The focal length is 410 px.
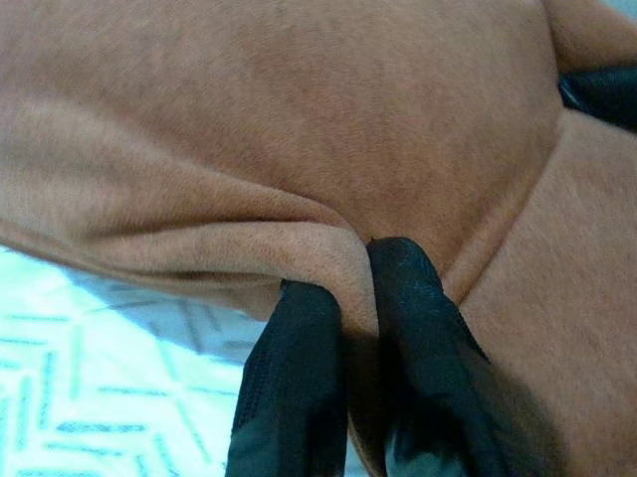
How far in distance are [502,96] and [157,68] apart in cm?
8.4

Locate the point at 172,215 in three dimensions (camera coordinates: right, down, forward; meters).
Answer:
(-0.030, -0.005, 0.081)

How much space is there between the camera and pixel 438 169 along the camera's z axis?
9.8 centimetres

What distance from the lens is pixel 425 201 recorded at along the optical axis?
0.320ft

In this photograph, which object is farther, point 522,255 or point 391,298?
point 522,255

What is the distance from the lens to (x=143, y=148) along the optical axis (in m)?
0.08

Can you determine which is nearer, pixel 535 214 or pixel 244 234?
pixel 244 234

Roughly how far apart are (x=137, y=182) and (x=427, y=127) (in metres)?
0.07

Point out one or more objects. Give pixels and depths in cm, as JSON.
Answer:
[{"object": "orange fabric", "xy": [300, 130], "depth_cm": 8.8}]

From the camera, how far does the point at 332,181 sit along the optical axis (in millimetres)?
90

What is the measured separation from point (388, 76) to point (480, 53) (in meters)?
0.03

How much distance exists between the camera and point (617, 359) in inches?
3.28

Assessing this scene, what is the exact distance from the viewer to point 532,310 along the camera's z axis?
0.09 meters

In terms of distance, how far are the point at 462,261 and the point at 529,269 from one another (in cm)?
1.5

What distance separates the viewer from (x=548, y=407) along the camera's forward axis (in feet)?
0.26

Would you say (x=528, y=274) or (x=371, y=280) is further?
(x=528, y=274)

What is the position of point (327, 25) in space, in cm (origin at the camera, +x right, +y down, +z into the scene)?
(0.1, -4.8, 9.0)

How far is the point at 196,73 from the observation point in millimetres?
84
